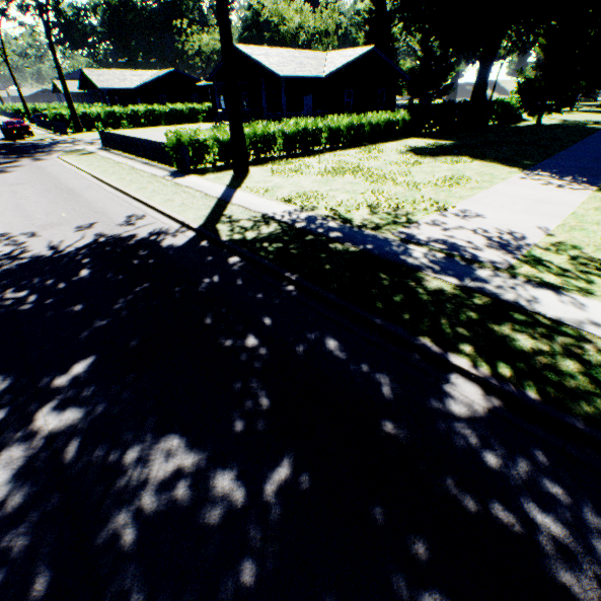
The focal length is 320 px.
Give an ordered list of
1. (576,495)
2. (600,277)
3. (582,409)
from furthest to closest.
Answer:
(600,277)
(582,409)
(576,495)

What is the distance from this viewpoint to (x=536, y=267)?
703 cm

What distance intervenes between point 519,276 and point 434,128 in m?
28.8

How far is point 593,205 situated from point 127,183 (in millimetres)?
17947

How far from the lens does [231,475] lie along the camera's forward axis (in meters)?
3.40

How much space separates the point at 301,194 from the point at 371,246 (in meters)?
5.71

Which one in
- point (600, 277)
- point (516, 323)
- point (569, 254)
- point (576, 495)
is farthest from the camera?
point (569, 254)

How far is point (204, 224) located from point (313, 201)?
4125 millimetres

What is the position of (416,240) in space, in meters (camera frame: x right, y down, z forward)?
(3.03, -1.58, 8.43)

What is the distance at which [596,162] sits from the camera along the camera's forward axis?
1637 centimetres

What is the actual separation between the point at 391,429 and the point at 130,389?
343 cm

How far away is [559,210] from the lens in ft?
33.4

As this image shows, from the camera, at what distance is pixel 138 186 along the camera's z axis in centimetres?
1387

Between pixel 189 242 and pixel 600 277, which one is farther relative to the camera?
pixel 189 242

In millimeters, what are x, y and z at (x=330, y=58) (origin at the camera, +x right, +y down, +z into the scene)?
(2775, -22148, 29131)

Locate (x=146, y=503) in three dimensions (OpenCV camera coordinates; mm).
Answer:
(-1491, 1958, 3211)

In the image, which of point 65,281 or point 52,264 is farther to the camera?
point 52,264

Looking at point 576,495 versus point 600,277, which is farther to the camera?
point 600,277

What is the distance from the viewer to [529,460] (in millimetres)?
3427

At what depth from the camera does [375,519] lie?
9.88 ft

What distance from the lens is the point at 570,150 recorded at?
19705 millimetres

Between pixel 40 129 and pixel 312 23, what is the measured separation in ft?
188

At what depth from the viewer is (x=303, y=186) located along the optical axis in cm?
1359
